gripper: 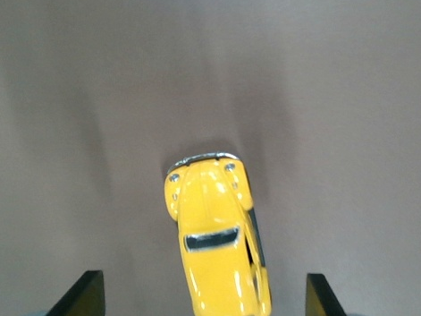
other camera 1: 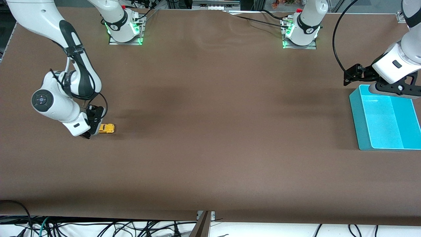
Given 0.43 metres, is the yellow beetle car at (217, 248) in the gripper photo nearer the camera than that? Yes.
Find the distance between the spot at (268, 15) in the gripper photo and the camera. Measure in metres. About 0.180 metres.
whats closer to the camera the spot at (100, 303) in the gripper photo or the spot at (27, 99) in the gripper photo The spot at (100, 303) in the gripper photo.
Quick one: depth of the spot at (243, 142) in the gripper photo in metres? About 0.195 metres.
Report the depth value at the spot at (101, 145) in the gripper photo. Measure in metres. About 0.202 metres.
